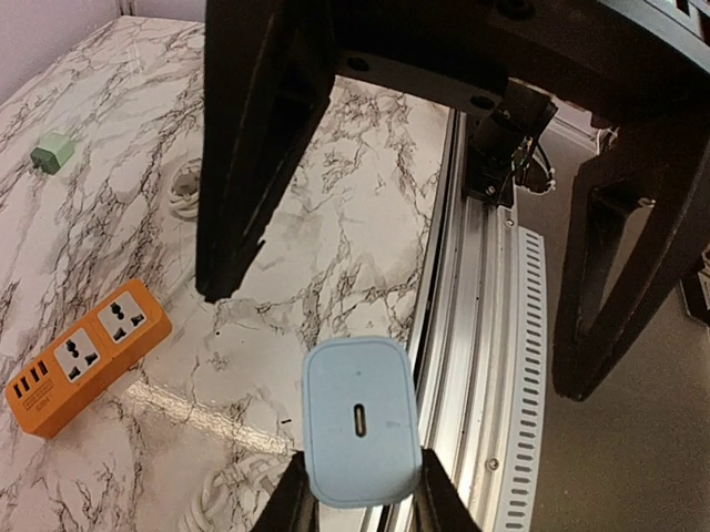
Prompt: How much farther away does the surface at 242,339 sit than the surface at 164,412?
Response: about 44 millimeters

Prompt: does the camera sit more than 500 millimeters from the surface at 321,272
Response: no

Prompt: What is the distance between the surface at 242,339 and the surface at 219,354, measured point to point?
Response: about 23 millimeters

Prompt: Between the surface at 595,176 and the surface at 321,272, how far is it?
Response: about 272 millimeters

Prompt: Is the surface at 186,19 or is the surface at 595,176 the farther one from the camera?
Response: the surface at 186,19

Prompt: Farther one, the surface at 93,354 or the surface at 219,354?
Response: the surface at 219,354

